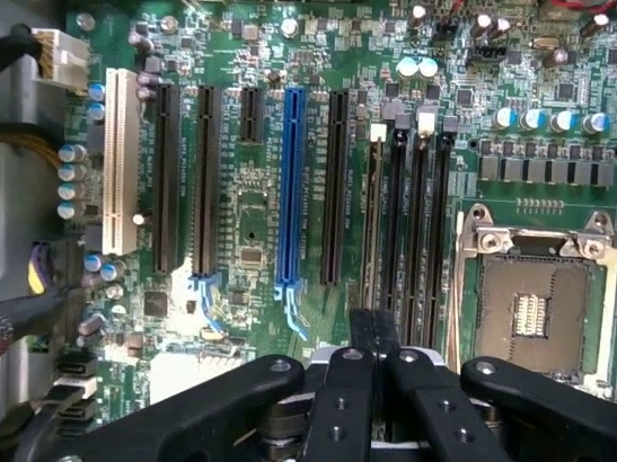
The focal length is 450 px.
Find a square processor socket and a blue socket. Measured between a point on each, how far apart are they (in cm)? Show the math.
Square processor socket: at (535, 310), depth ≈ 20.8 cm
Blue socket: at (291, 193), depth ≈ 20.6 cm
Difference across the image ≈ 12.7 cm
Depth difference = 20.8 - 20.6 = 0.2 cm
Total distance = sqrt(difference across the image^2 + depth difference^2) = sqrt(12.7^2 + 0.2^2) = 12.7 cm
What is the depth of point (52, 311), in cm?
16.5
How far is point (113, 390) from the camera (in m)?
0.222
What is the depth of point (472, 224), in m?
0.207
